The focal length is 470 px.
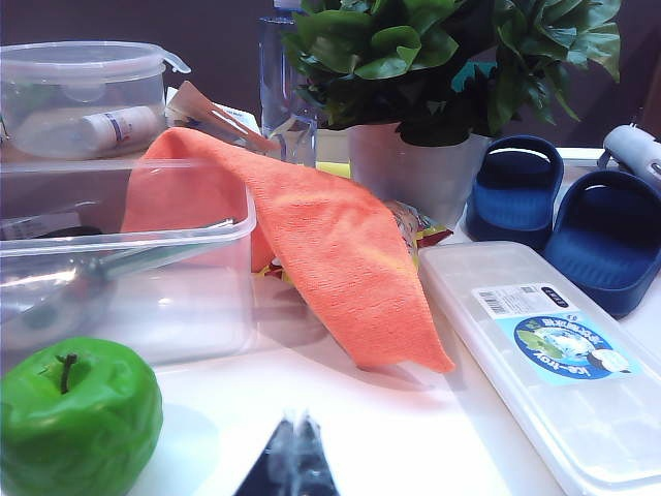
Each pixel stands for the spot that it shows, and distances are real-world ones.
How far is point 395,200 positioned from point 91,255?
24.7cm

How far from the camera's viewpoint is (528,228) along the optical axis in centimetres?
47.3

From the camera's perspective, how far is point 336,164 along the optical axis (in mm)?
607

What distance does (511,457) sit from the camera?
27.3cm

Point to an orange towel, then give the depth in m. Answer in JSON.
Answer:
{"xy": [321, 238], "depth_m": 0.336}

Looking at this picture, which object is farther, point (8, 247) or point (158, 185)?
point (158, 185)

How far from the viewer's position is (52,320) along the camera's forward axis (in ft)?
0.972

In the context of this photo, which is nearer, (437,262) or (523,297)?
(523,297)

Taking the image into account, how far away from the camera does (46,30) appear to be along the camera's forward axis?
618 millimetres

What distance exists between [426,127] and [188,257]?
202mm

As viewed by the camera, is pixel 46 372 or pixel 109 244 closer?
pixel 46 372

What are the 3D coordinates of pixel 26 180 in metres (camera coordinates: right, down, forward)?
(-0.255, -0.054, 0.388)

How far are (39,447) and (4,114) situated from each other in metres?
0.340

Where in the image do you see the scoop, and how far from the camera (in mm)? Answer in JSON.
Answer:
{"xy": [72, 295], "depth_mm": 291}

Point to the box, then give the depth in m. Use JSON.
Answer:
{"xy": [201, 304], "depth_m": 0.315}

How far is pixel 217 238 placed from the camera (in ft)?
0.931

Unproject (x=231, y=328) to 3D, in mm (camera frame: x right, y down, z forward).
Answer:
(-74, 57, 331)

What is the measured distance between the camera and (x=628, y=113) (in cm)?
70.8

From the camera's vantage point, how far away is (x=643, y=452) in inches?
9.25

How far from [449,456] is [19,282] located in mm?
272
